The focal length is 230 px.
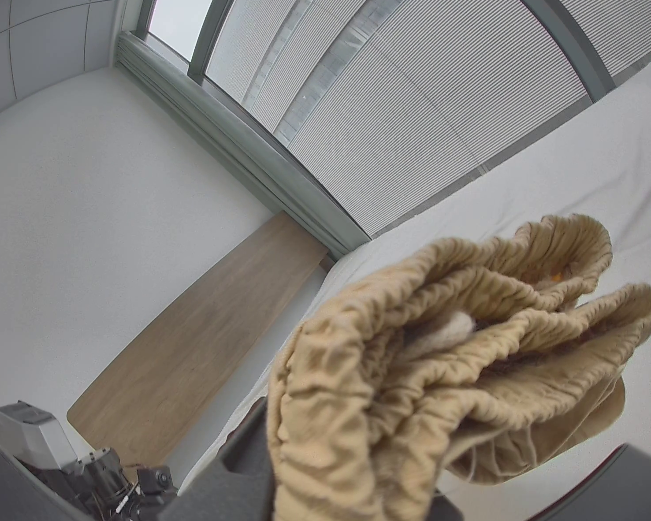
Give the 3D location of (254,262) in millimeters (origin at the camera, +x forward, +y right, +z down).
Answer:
(1136, -362, 11)

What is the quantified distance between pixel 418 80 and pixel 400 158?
0.363 meters

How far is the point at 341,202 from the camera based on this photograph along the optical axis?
1.325 meters

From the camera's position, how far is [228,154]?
124.6cm

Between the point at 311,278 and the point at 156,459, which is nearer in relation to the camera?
the point at 156,459

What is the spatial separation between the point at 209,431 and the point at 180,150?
1.519 meters

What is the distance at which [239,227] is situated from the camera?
1.247 metres

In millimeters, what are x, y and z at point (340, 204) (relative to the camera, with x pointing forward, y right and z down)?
(1333, 92, -328)

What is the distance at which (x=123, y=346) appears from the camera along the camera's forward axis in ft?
2.236

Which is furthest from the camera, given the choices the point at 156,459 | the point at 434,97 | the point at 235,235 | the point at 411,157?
the point at 235,235

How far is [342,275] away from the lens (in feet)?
3.731

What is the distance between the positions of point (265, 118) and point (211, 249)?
83.3 centimetres

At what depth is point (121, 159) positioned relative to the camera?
927 mm

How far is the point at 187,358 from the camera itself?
2.549ft

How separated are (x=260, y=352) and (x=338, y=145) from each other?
1098mm

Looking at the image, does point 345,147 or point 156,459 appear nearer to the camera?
point 156,459

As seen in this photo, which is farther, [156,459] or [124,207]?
[124,207]

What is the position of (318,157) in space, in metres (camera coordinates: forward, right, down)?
(1.218, -0.035, -0.576)

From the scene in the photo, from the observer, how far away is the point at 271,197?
1.326 metres

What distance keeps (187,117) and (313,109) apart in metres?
0.831

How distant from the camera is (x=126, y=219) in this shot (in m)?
0.867

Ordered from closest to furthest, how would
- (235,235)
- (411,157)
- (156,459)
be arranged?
(156,459) < (411,157) < (235,235)

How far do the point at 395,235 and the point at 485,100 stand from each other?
2.330 feet
